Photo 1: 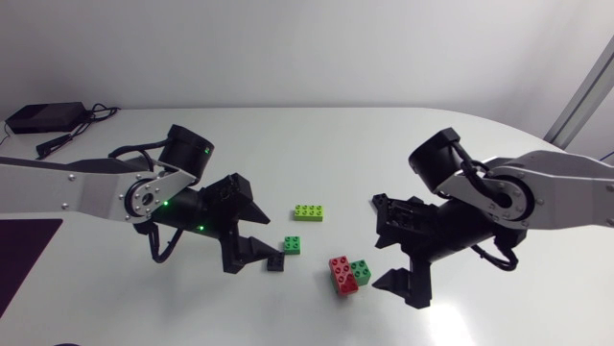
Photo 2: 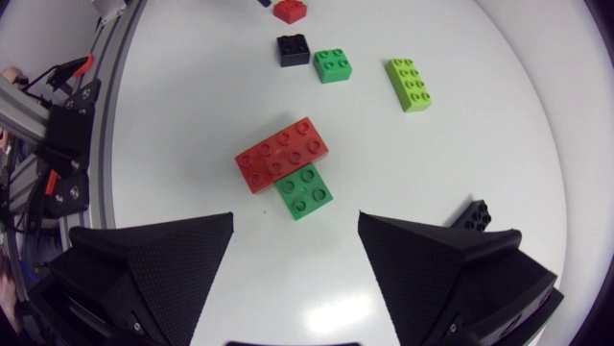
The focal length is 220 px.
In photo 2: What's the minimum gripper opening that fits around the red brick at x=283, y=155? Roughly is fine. 3 cm.
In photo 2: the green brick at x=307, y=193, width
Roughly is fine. 3 cm.
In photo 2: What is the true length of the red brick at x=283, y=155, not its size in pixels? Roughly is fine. 6 cm.
